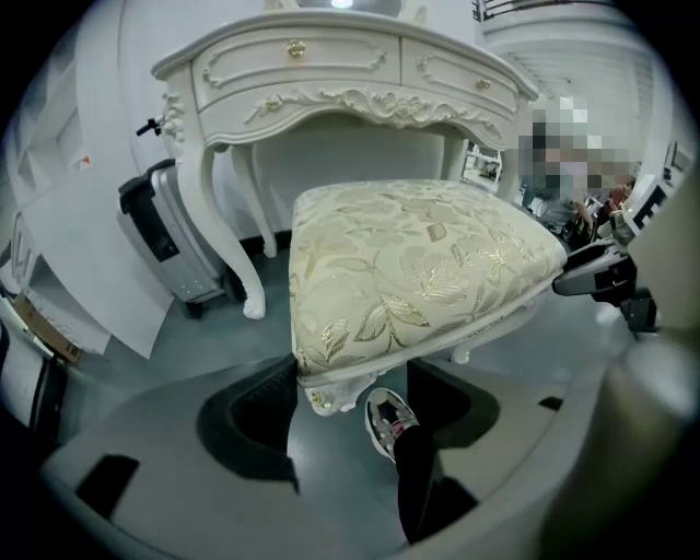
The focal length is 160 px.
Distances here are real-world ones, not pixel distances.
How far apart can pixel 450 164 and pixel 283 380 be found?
0.962 m

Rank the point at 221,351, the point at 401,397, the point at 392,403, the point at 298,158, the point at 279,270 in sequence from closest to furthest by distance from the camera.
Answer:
the point at 392,403 → the point at 401,397 → the point at 221,351 → the point at 298,158 → the point at 279,270

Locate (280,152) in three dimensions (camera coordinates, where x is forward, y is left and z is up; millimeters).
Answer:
(550, 294, 523)

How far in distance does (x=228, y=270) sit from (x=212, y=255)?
0.089m

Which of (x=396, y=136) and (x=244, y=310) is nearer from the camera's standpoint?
(x=244, y=310)

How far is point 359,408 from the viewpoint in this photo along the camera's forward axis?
1.176 ft

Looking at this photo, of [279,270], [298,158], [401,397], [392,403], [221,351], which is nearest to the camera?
[392,403]

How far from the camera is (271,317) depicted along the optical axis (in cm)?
57.0

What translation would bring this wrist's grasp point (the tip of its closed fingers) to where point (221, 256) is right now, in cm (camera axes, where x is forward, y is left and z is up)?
(26.7, 36.0, 11.6)

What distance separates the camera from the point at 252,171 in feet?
1.706

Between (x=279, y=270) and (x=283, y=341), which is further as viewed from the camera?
(x=279, y=270)

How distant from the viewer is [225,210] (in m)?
0.647

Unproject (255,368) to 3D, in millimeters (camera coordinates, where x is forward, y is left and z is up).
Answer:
(58, 40, -37)

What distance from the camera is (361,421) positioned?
337mm

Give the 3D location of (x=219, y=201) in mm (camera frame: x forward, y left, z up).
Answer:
(607, 619, 364)

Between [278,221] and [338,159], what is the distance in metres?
0.415

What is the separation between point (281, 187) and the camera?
0.658 metres

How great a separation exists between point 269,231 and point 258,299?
343mm

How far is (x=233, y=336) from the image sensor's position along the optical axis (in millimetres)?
513

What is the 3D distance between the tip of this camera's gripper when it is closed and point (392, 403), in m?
0.334

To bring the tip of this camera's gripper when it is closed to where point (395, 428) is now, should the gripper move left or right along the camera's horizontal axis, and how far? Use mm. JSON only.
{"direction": "right", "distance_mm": 86}

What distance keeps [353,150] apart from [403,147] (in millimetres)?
234

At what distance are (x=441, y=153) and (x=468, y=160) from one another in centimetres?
361.0

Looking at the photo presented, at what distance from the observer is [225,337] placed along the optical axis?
507mm

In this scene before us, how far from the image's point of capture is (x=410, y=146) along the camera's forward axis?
62.3cm

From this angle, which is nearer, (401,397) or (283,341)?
(401,397)

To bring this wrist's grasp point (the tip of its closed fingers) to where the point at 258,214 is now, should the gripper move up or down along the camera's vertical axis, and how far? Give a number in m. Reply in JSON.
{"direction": "up", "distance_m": 0.330}
